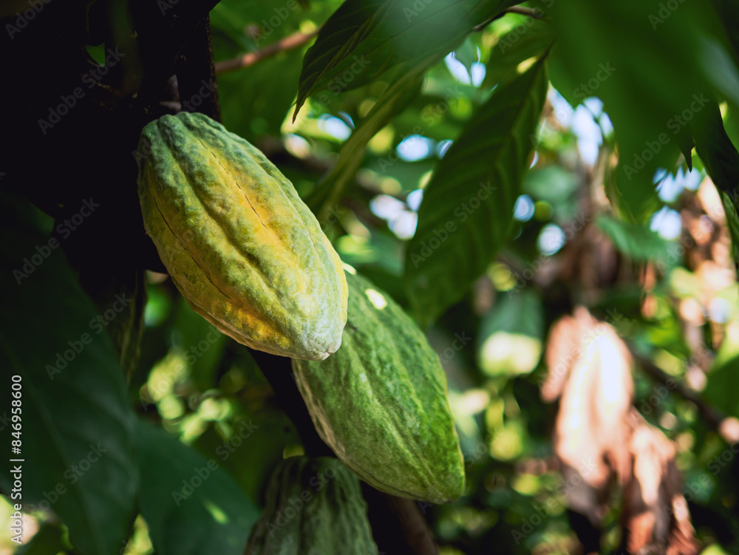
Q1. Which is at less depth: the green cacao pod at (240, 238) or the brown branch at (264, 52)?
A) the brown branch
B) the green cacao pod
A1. B

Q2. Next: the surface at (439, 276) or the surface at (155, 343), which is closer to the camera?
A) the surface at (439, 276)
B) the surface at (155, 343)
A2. A

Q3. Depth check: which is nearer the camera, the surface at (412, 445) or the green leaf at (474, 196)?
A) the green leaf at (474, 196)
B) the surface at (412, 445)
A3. B

